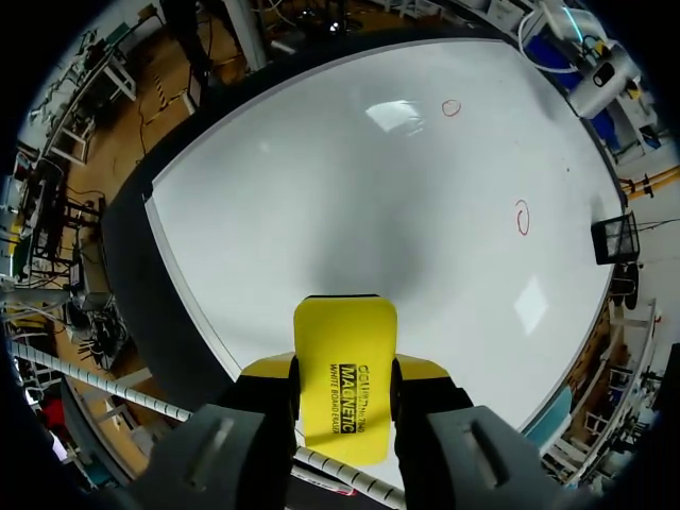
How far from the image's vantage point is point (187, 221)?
193 mm

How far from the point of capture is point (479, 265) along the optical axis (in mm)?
196

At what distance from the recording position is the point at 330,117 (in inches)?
8.10

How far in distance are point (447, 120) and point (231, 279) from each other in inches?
11.64

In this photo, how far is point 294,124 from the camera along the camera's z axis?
0.20m

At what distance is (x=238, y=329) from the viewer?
0.18 m

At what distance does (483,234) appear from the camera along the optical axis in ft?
0.65

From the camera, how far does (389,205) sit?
0.20 m

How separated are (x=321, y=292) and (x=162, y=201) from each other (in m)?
0.22

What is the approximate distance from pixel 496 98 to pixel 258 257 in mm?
404

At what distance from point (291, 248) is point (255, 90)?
0.22 metres

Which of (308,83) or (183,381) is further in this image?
(308,83)

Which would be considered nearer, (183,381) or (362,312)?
(362,312)

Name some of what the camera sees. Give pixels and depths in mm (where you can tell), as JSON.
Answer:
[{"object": "red rings", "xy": [453, 106]}, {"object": "yellow eraser", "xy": [342, 377], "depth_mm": 92}]

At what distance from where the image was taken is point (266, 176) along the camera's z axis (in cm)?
19.8

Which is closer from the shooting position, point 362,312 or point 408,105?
point 362,312

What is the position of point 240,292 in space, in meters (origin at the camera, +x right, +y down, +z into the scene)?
(-0.096, 0.030, 0.188)

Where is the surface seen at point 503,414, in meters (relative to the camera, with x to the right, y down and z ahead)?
(0.202, 0.199, 0.180)
